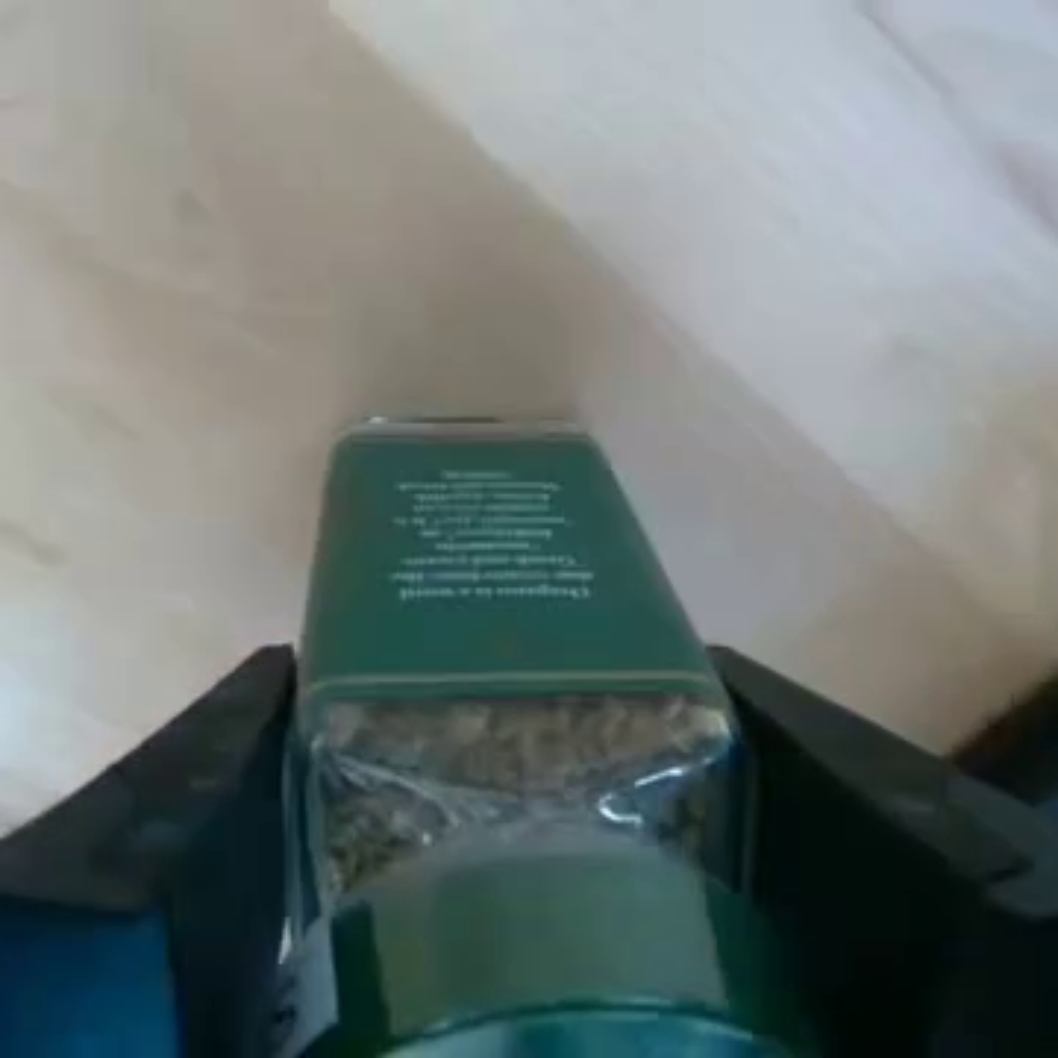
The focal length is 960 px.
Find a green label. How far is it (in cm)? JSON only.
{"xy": [492, 589], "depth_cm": 9.8}
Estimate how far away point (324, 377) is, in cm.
14.8
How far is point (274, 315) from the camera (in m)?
0.14
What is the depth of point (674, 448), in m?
0.15
